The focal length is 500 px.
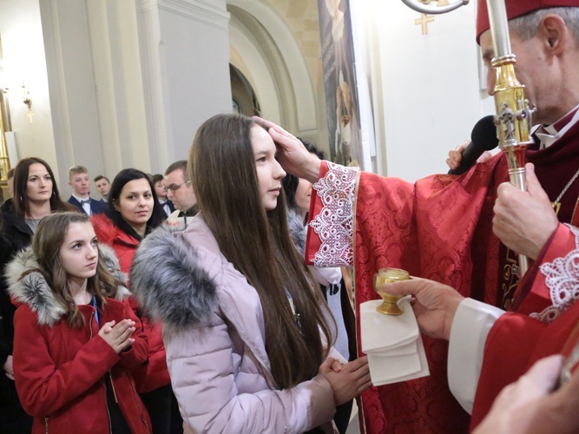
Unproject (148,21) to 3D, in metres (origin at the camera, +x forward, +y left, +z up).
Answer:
(7.36, 2.06, 2.87)

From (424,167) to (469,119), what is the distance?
57cm

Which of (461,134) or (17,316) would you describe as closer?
(17,316)

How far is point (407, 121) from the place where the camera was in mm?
4642

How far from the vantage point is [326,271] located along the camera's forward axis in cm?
227

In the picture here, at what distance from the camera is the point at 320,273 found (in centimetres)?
225

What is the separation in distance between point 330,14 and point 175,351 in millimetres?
4353

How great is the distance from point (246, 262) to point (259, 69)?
12837mm

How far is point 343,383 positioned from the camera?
1570mm

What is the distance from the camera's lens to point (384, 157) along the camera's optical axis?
16.0ft

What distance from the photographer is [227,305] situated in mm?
1425

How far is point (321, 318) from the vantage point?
5.71 ft

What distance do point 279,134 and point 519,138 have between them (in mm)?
874

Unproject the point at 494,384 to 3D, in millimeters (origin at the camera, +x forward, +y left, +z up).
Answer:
(958, -392, -321)

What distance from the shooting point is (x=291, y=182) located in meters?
3.04

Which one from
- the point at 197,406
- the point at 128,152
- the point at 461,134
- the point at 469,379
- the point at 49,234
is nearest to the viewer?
the point at 469,379

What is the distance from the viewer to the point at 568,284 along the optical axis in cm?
100

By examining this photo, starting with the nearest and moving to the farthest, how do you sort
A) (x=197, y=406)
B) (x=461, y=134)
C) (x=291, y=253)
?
1. (x=197, y=406)
2. (x=291, y=253)
3. (x=461, y=134)

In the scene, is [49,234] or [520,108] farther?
[49,234]

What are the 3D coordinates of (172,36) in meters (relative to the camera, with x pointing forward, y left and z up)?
(7.44, 1.74, 2.67)

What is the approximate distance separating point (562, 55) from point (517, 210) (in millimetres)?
546

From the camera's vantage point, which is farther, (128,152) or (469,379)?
(128,152)

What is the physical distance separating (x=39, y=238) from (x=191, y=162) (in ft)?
3.83
